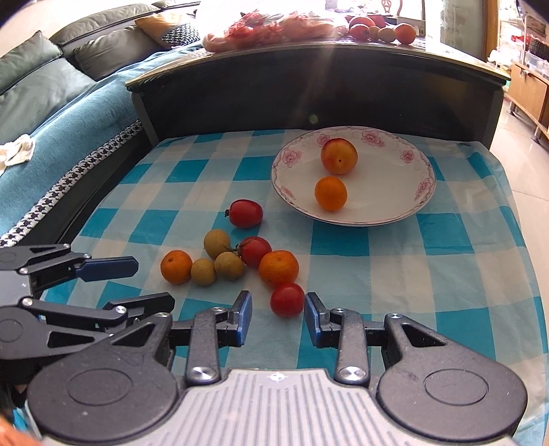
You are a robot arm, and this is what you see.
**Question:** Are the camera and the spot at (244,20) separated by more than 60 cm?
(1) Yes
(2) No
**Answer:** 2

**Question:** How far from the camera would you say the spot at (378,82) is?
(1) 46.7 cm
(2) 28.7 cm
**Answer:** 2

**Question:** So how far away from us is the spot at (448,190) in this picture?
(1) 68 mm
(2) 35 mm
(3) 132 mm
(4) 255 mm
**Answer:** 4

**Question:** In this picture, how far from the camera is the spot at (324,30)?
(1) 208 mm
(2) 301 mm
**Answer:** 2

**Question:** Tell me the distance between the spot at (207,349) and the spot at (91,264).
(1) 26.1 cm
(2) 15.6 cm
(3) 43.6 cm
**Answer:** 2

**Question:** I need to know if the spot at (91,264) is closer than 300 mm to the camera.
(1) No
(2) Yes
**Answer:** 2

